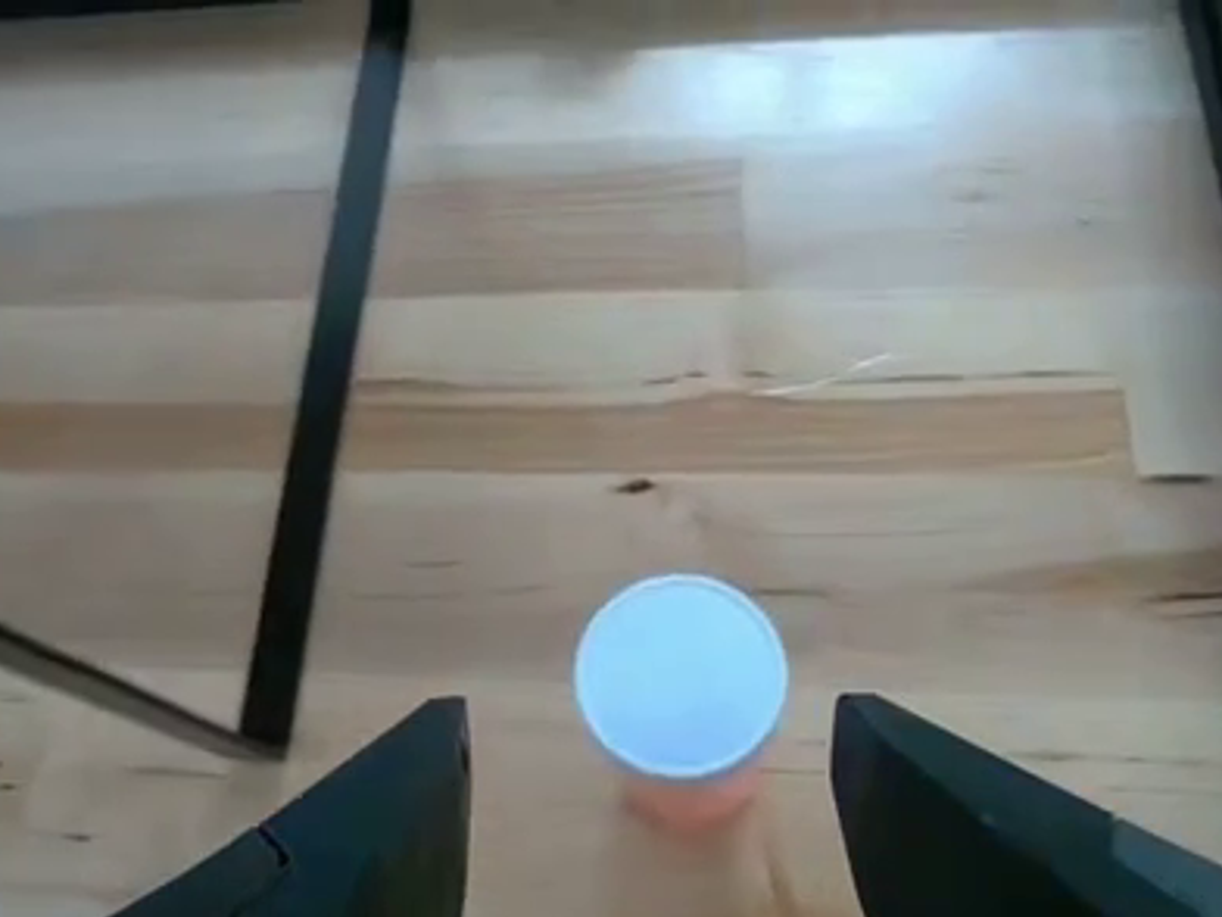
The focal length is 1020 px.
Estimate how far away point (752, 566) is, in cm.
19.5
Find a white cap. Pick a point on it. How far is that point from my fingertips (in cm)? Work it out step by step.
Where the fingertips would meet: pixel (671, 737), depth ~ 10.9 cm
White cap: pixel (681, 665), depth ~ 12.5 cm
Ahead = object depth - fingertip depth = 12.5 - 10.9 = 1.6 cm
Right of the fingertips ~ 0.3 cm
Down from the fingertips ~ -0.6 cm
Straight-line distance = sqrt(ahead**2 + right**2 + down**2) = sqrt(1.6**2 + 0.3**2 + (-0.6)**2) = 1.7 cm
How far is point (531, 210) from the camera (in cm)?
23.6
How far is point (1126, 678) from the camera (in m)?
0.179
